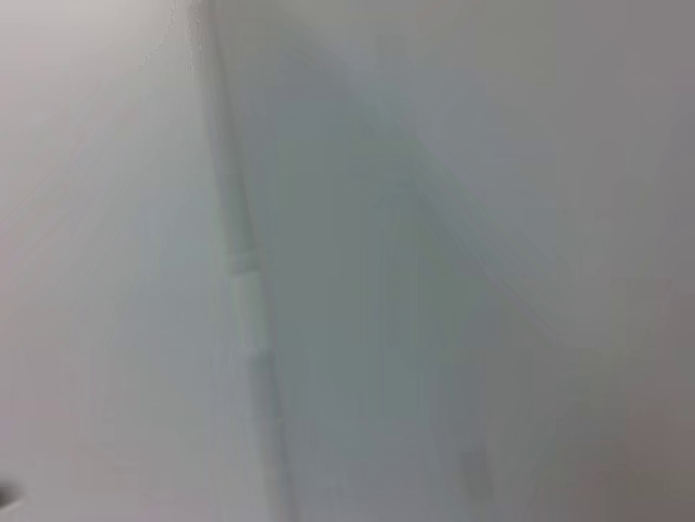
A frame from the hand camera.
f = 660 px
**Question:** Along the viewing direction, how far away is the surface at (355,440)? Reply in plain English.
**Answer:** The camera sees the surface at (355,440) at a depth of 32.2 inches.

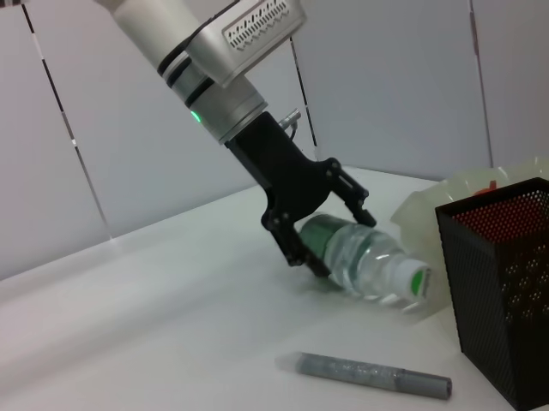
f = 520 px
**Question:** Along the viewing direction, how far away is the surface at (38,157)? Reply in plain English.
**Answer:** The camera sees the surface at (38,157) at a depth of 31.7 inches.

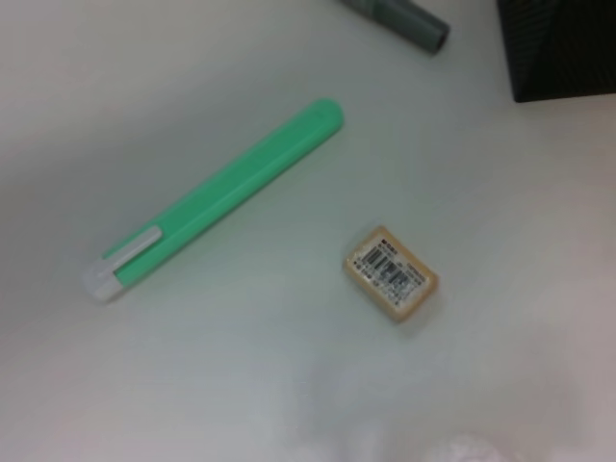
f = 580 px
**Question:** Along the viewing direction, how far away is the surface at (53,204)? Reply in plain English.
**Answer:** The camera sees the surface at (53,204) at a depth of 10.3 inches.

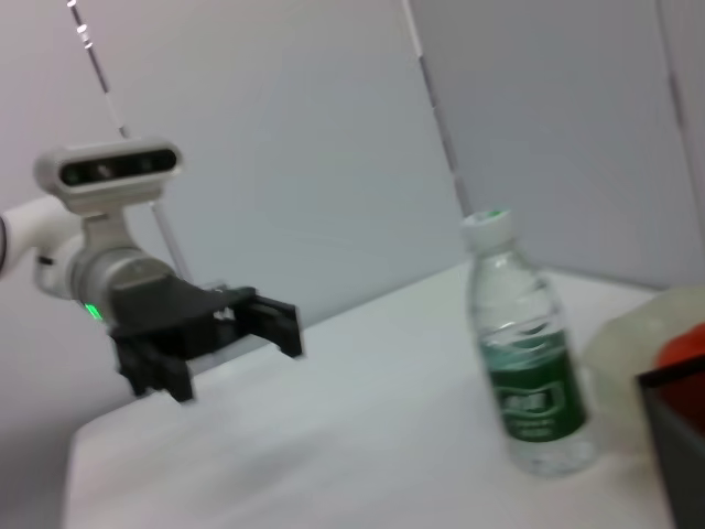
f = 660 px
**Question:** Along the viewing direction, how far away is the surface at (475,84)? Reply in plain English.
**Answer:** The camera sees the surface at (475,84) at a depth of 32.9 inches.

